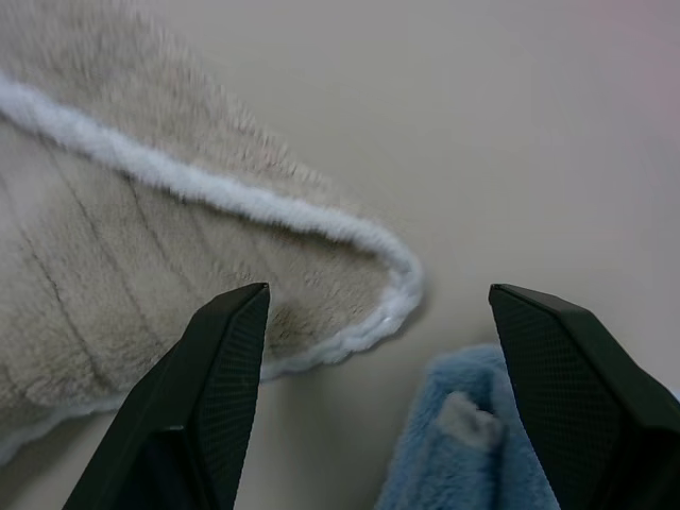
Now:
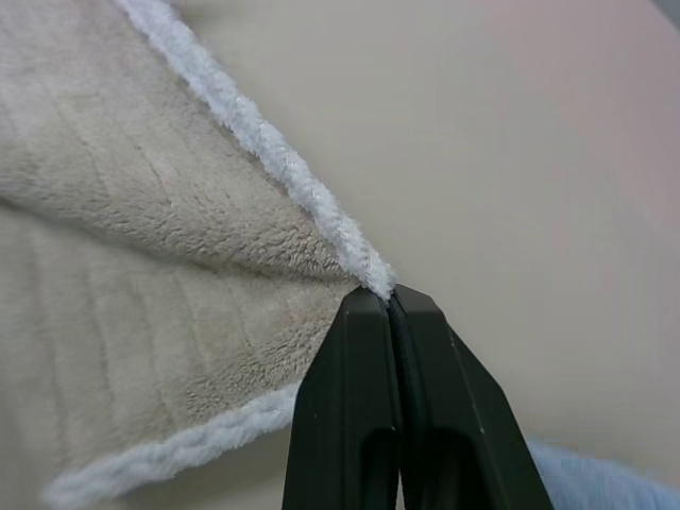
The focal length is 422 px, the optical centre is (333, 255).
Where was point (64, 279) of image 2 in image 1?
out of view
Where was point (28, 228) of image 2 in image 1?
out of view
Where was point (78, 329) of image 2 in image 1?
out of view
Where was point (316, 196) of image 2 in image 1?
moved
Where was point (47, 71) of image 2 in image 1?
out of view
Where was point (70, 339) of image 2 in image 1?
out of view
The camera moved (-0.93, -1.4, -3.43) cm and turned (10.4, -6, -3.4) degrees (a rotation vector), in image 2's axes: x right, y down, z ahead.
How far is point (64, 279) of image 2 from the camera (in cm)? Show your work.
Same point in image 1: out of view, so can't triangulate
Depth by eye ≈ 11.2 cm
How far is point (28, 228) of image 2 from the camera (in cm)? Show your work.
Same point in image 1: out of view, so can't triangulate
Depth by eye ≈ 11.3 cm
